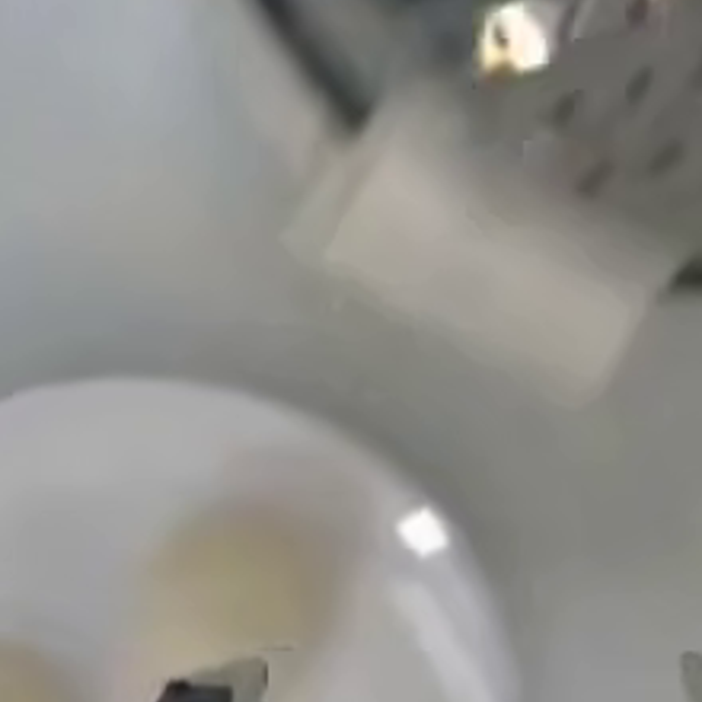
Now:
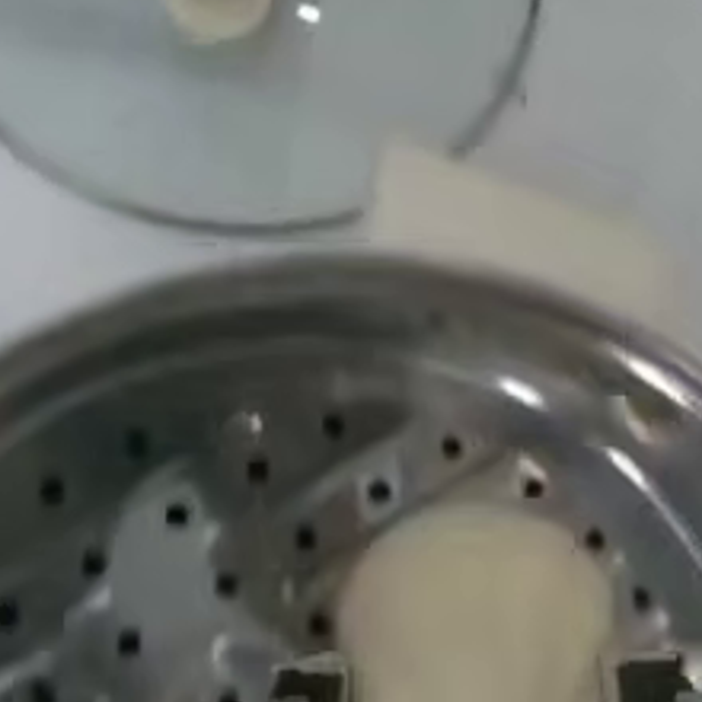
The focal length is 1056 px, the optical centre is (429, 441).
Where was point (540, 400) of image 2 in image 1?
out of view
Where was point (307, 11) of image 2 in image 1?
out of view
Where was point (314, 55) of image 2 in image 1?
out of view
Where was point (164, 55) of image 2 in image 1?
out of view
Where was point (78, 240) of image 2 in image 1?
out of view
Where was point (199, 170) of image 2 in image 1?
out of view
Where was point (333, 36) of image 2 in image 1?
out of view
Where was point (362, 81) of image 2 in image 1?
out of view
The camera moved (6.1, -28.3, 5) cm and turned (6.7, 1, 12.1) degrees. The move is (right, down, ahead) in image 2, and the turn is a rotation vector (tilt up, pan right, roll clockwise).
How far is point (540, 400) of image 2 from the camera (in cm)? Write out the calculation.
Same point in image 1: out of view, so can't triangulate
Depth ≈ 27.9 cm
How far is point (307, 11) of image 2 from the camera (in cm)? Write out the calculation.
Same point in image 1: out of view, so can't triangulate
Depth ≈ 45.9 cm
